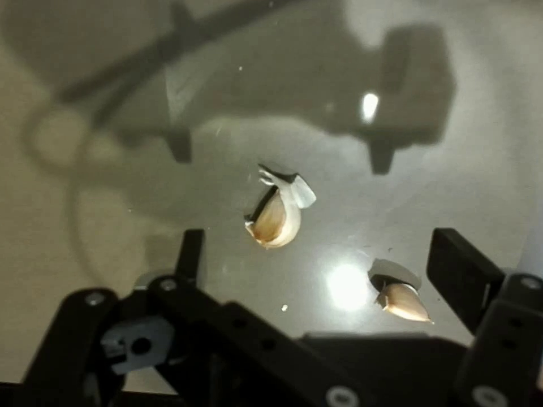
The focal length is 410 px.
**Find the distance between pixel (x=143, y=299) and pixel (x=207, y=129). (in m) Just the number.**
0.110

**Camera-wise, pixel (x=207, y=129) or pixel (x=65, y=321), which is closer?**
pixel (x=65, y=321)

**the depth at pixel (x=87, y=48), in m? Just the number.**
0.185

